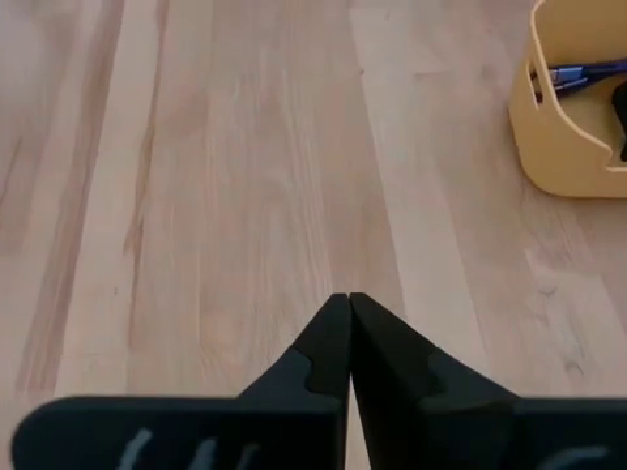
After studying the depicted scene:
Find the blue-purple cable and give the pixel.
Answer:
(619, 67)

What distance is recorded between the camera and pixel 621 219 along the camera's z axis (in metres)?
0.317

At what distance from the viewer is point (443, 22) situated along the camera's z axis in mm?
421

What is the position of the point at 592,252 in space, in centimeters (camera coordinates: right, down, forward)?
(20.0, 1.3, 30.5)

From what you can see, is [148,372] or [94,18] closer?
[148,372]

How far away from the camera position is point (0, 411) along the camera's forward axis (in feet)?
0.851

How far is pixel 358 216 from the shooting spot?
32.1 centimetres

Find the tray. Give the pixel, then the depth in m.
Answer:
[597, 144], 0.255 m

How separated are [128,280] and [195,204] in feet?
0.245

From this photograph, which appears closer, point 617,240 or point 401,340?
point 401,340

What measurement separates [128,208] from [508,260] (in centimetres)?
28.7

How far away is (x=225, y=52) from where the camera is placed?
407 mm

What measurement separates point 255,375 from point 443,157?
0.730 ft

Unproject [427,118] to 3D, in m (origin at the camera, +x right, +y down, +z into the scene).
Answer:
(0.098, -0.100, 0.365)

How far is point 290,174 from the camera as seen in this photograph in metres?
0.340

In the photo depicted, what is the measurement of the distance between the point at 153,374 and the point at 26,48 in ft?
1.192

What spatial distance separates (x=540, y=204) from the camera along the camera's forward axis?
0.324 m

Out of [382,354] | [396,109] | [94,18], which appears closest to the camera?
[382,354]

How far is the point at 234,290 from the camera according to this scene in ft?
0.968
